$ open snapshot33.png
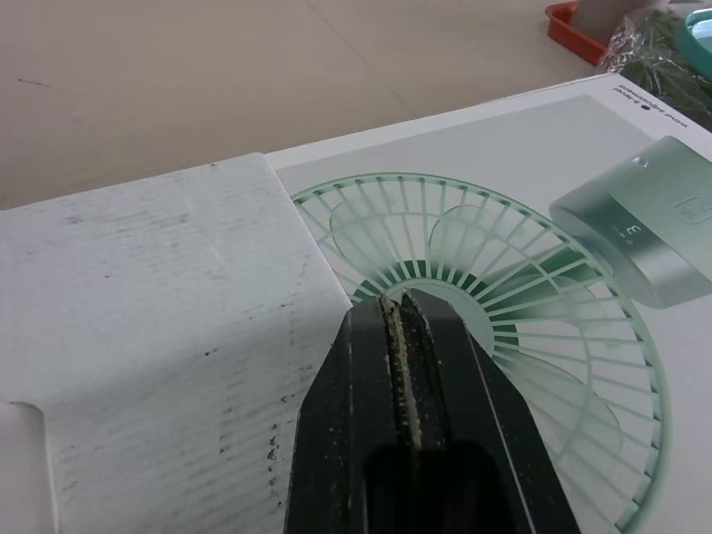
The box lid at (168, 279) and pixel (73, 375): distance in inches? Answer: 1.1
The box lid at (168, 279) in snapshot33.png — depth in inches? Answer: 4.0
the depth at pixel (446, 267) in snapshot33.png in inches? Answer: 4.7
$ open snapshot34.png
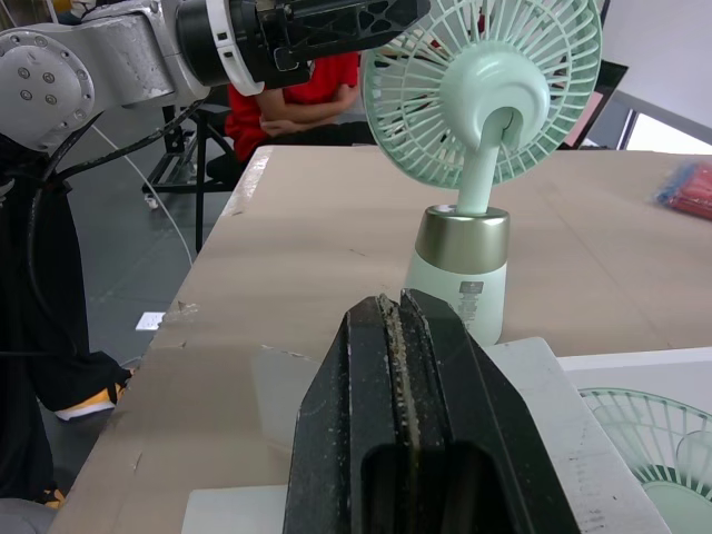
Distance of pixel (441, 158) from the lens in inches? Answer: 10.9
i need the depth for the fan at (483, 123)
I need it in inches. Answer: 9.5
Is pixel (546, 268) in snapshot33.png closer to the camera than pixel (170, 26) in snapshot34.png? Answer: Yep.
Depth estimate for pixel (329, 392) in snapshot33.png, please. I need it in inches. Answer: 2.9
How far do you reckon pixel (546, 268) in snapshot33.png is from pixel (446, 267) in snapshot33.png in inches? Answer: 1.1
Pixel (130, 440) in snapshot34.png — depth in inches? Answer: 9.7
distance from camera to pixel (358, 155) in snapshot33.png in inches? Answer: 5.6
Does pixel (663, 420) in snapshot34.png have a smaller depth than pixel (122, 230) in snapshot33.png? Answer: Nope.
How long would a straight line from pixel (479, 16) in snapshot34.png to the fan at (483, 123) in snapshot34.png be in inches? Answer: 2.3
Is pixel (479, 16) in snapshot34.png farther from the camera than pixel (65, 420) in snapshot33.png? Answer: Yep.
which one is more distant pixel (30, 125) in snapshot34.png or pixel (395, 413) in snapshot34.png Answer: pixel (30, 125) in snapshot34.png
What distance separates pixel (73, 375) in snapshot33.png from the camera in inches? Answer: 3.3
